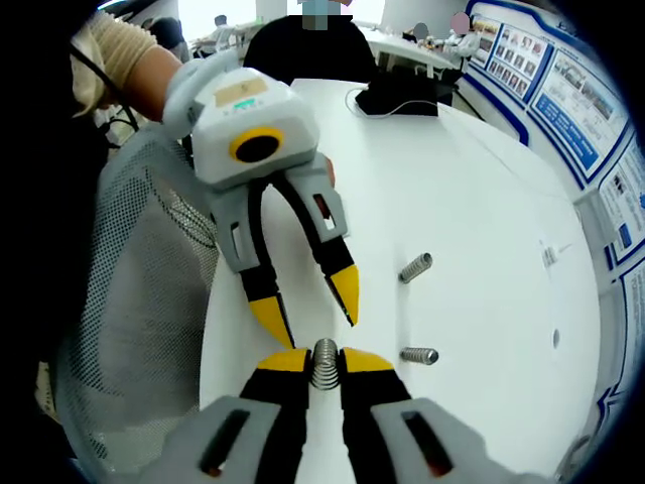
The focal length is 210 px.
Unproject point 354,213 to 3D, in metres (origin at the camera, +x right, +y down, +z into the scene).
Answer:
(0.035, -0.046, 0.266)

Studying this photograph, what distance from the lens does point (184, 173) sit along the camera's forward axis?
0.628 ft

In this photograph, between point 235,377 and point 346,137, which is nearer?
point 235,377

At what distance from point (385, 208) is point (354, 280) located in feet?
0.526

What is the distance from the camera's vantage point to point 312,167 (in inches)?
5.47

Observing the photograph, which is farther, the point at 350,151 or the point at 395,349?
the point at 350,151

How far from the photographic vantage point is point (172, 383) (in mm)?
168

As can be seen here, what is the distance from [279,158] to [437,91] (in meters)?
0.497

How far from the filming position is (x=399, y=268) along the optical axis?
238mm

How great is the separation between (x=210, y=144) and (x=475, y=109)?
3.709 meters

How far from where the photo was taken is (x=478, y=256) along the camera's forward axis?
0.253 meters

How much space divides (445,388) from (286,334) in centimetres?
19.8

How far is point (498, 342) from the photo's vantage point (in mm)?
200

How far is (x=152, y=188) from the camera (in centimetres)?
17.1

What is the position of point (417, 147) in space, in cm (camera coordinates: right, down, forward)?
(17.3, -19.3, 34.5)

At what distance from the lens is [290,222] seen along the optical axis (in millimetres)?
254

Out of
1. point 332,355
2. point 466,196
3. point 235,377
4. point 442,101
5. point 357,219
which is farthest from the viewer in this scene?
point 442,101
